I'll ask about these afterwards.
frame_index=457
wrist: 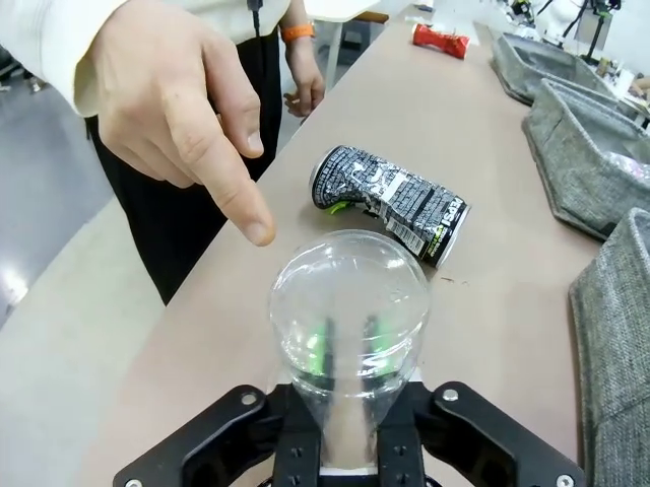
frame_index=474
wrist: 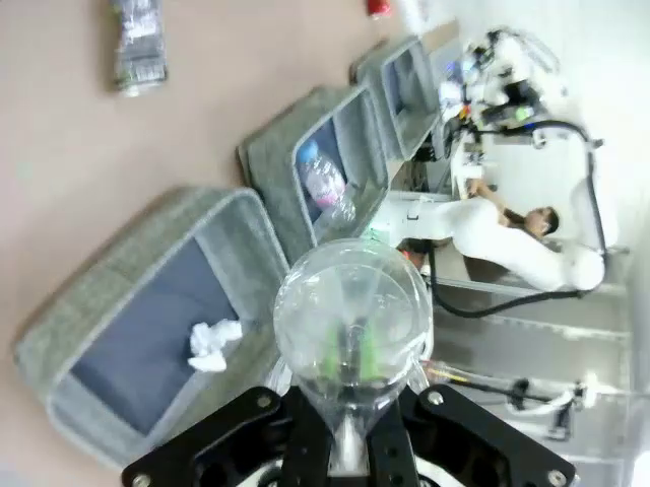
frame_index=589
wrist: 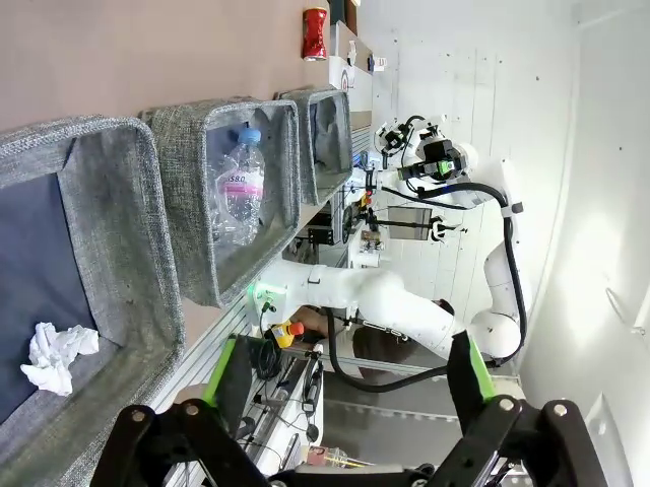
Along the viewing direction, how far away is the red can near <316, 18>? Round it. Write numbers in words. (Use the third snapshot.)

Seventy-one centimetres

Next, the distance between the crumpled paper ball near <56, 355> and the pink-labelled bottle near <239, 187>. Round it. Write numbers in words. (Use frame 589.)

Thirty-one centimetres

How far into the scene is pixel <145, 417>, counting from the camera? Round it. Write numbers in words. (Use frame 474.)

Thirty-five centimetres

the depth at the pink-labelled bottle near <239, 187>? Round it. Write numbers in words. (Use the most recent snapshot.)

Forty-six centimetres

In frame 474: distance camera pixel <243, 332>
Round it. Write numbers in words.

Forty-eight centimetres

